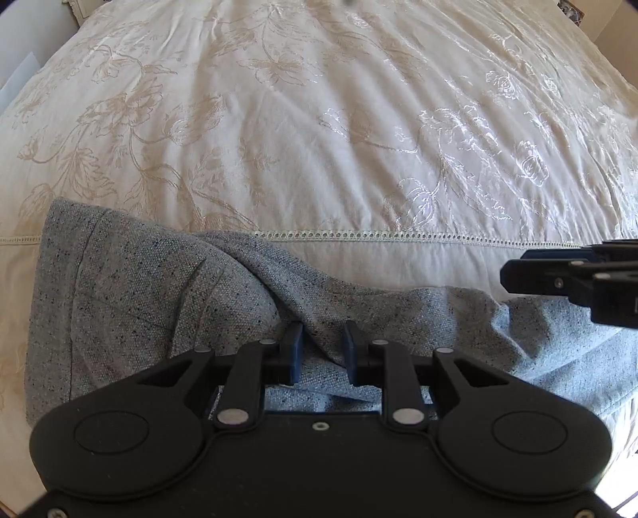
Is pixel (486, 133) or pixel (384, 302) the nearer one? Format: JSON

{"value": "pixel (384, 302)"}

Does the camera see pixel (532, 333) at a greater distance than pixel (509, 132)? Format: JSON

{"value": false}

How far is pixel (525, 313) from me, looking through this camera in millimetres? Format: JSON

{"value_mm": 151}

Which is farther away in this picture, pixel (339, 384) or pixel (114, 137)? Format: JSON

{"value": "pixel (114, 137)"}

